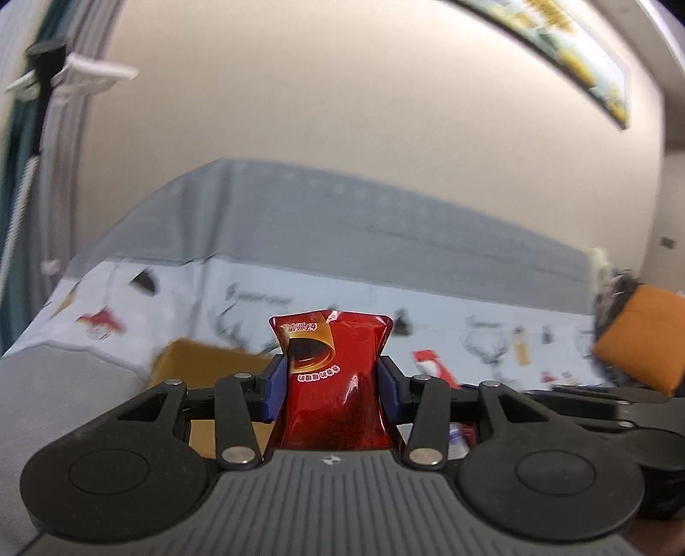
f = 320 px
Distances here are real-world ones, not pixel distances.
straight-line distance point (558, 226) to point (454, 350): 77.6 centimeters
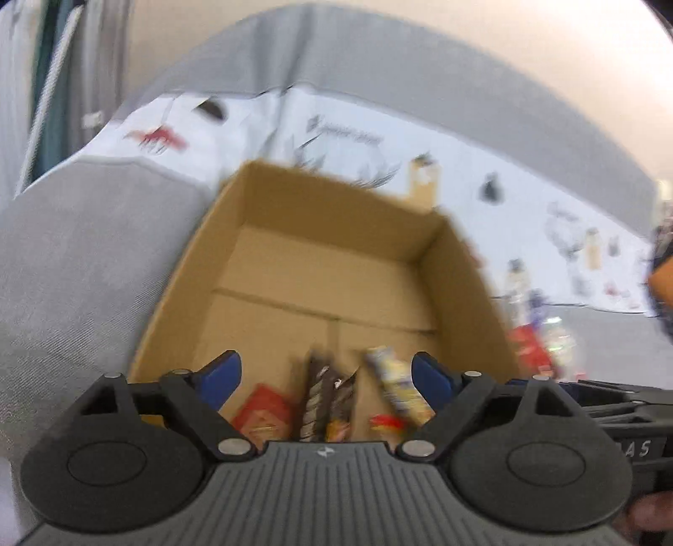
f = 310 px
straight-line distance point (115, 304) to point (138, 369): 4.9 centimeters
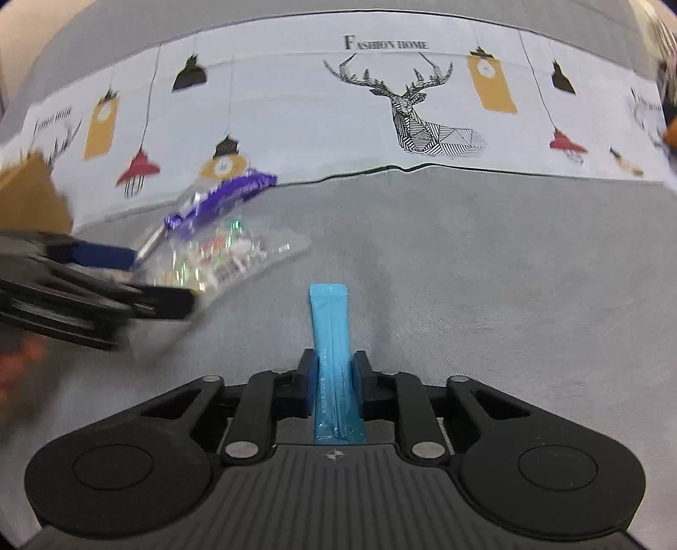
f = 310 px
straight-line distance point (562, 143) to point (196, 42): 57.6 centimeters
